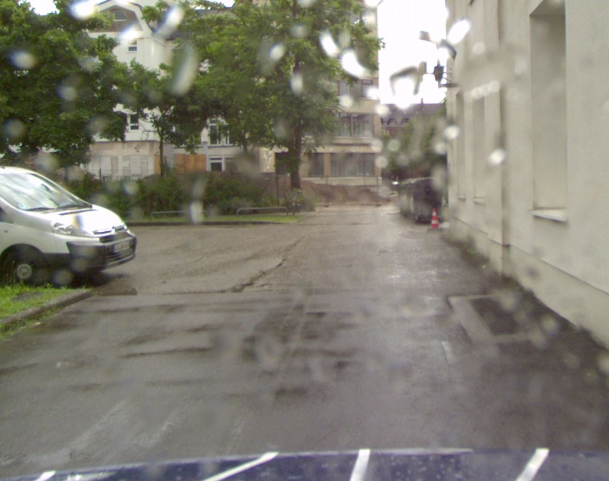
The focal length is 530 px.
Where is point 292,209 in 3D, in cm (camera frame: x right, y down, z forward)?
(-39, -152, 2524)

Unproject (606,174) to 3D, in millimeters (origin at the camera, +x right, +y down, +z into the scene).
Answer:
(2326, -500, 3752)

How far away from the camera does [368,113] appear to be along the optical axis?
54.7 meters

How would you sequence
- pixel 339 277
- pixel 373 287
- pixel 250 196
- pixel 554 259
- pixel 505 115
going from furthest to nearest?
1. pixel 250 196
2. pixel 339 277
3. pixel 373 287
4. pixel 505 115
5. pixel 554 259

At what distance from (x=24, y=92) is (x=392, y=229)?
711 inches

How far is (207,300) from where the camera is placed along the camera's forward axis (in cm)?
762

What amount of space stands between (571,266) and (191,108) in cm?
2135

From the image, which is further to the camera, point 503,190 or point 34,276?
point 34,276

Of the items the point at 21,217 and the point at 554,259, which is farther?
the point at 21,217

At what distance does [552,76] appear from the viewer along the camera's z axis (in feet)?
18.2

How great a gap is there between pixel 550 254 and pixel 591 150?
4.72ft

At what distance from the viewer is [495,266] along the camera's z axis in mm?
7434

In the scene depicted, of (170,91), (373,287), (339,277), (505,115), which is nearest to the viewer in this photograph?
(505,115)

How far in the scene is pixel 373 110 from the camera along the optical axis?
179 feet

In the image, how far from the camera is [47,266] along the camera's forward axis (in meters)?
7.79

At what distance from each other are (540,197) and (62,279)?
646 cm

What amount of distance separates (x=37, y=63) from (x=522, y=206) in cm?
2471

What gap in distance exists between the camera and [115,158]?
183 feet

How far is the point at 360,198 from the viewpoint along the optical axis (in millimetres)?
41445

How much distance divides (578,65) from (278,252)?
833 centimetres

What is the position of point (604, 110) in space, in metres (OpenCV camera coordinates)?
(2.32, -0.99, 3.72)

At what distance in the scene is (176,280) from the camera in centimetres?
934

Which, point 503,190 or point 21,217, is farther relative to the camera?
point 21,217
